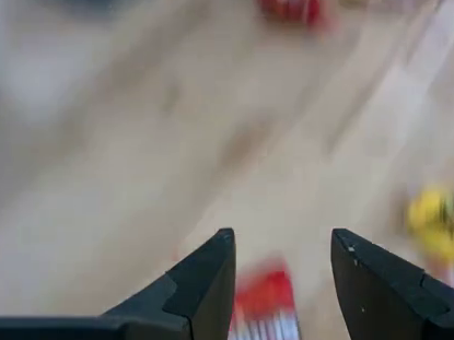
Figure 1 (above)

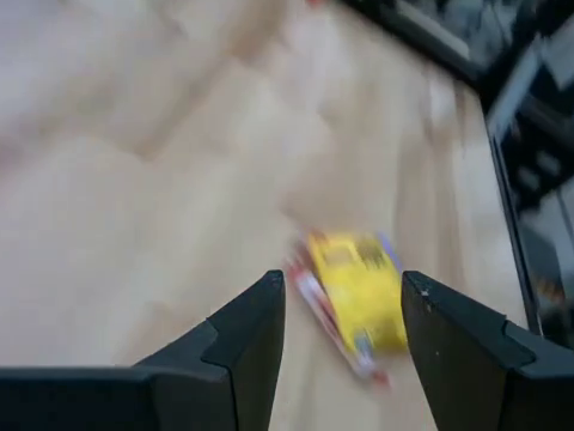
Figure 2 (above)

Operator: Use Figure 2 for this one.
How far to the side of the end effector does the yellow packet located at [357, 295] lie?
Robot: Right 1.8 centimeters
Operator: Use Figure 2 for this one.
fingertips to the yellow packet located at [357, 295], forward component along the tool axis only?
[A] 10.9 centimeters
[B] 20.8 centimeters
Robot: [A] 10.9 centimeters
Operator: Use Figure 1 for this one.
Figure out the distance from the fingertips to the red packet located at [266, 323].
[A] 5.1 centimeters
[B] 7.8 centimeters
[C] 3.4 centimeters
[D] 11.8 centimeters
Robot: [D] 11.8 centimeters
